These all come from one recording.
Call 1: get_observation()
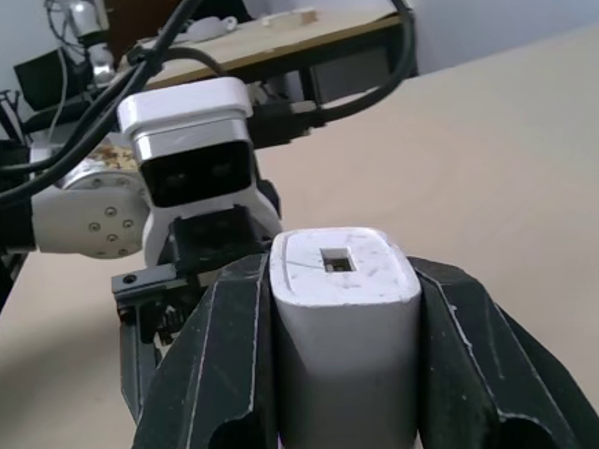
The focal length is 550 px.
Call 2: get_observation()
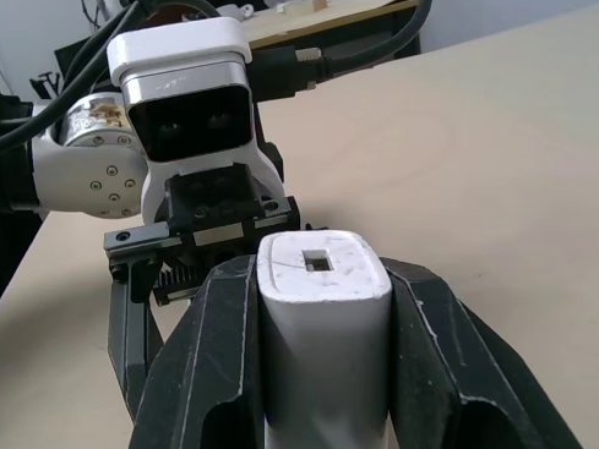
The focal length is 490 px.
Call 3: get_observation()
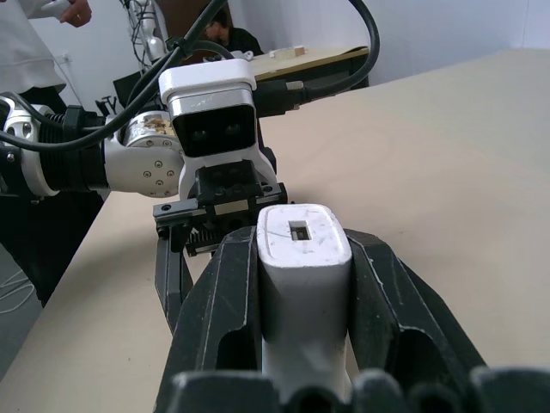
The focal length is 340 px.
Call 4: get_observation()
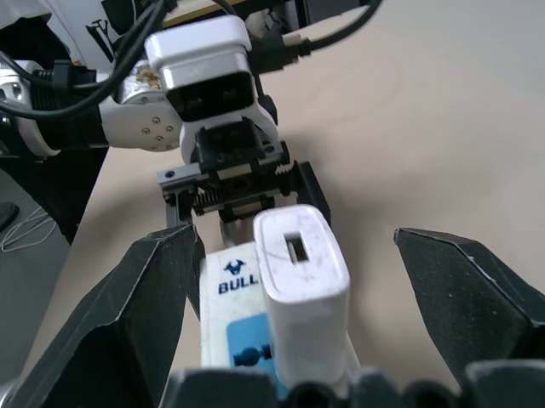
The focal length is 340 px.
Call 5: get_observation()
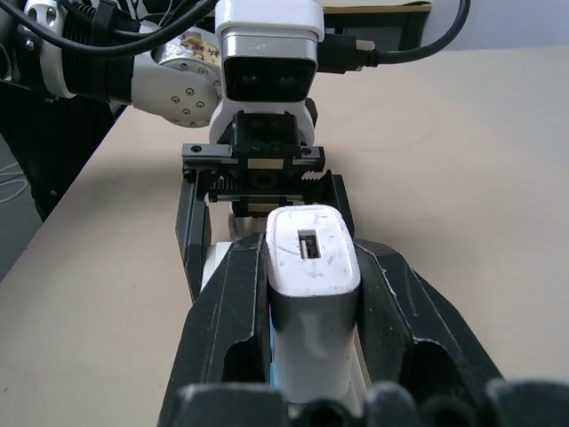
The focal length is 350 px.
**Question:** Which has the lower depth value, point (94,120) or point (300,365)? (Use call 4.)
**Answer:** Out of point (94,120) and point (300,365), closest to the camera is point (300,365).

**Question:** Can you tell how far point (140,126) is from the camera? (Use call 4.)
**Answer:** Point (140,126) appears at a camera distance of 25.3 centimeters.

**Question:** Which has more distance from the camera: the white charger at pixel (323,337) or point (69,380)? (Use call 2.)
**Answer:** Of point (69,380) and the white charger at pixel (323,337), the camera is farther from point (69,380).

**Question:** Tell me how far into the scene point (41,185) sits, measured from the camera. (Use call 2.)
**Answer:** Point (41,185) sits 24.8 centimeters from the camera.

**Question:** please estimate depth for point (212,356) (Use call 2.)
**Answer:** The camera sees point (212,356) at a depth of 6.3 centimeters.

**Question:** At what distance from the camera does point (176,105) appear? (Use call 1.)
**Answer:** From where the picture was taken, point (176,105) is about 19.6 centimeters away.

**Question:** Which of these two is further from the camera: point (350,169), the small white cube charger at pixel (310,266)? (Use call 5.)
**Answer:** Between point (350,169) and the small white cube charger at pixel (310,266), the one lying at greater depth is point (350,169).

